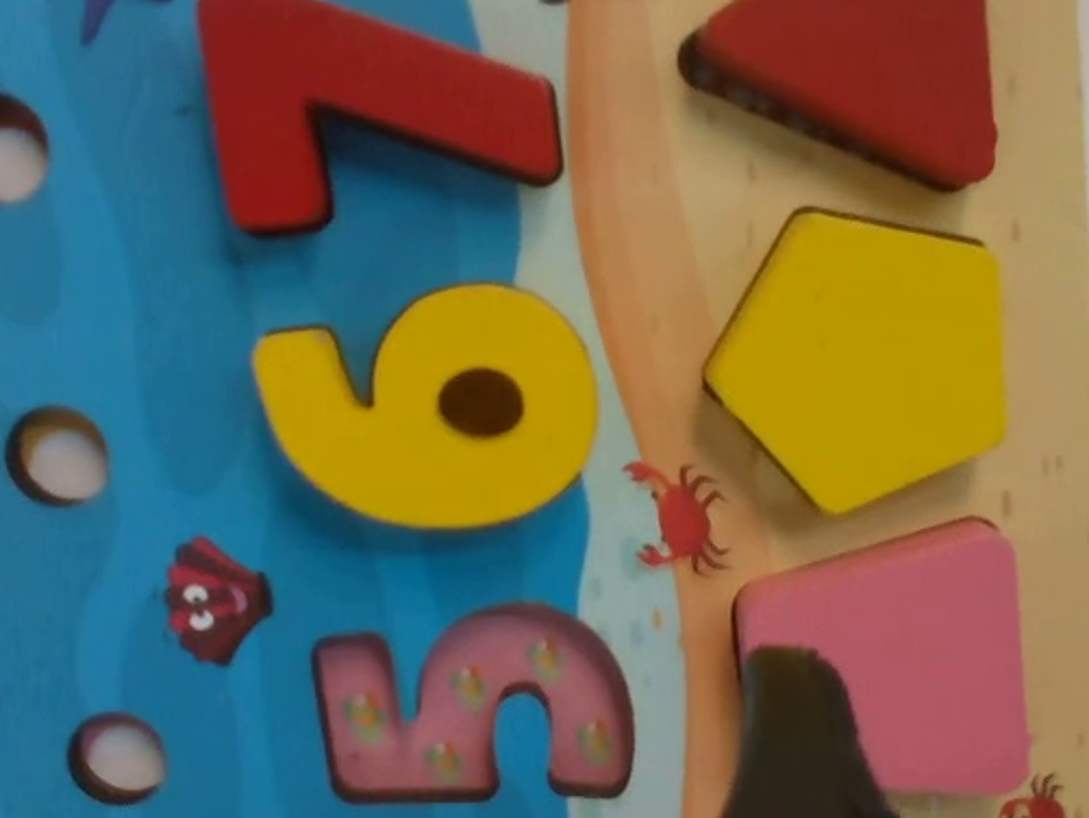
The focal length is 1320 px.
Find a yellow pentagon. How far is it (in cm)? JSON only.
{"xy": [864, 353], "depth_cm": 15.3}
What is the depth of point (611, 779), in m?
0.171
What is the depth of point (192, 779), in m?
0.170
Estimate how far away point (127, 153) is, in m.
0.156
